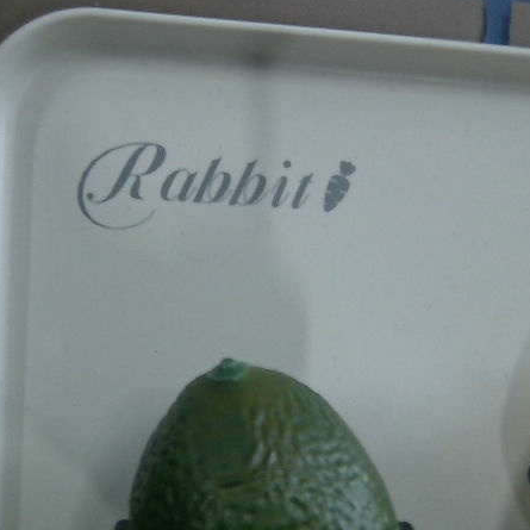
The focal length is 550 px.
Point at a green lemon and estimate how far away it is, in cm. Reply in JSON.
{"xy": [249, 451], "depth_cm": 12.0}
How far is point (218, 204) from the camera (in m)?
0.177
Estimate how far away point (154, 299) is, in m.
0.177
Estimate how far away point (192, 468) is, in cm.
12.2
